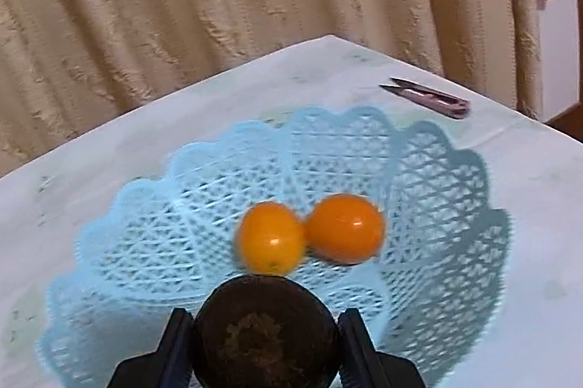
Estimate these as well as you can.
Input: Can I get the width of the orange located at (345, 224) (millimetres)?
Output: approx. 40 millimetres
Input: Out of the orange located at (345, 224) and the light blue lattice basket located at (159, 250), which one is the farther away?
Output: the light blue lattice basket
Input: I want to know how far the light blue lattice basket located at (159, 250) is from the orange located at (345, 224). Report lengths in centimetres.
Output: approx. 11.4 centimetres
